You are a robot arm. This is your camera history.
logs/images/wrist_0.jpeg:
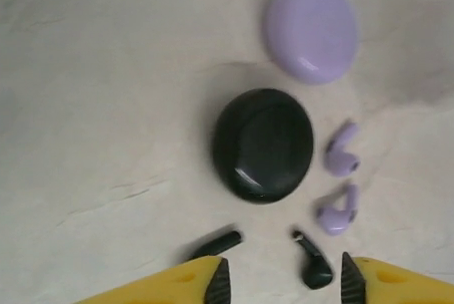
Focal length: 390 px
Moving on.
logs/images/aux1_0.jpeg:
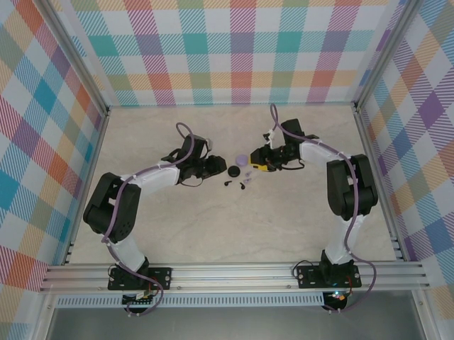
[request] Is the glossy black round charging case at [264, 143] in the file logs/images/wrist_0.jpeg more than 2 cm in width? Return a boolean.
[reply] True
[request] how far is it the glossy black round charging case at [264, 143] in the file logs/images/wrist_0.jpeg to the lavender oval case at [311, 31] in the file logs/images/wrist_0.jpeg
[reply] About 5.5 cm.
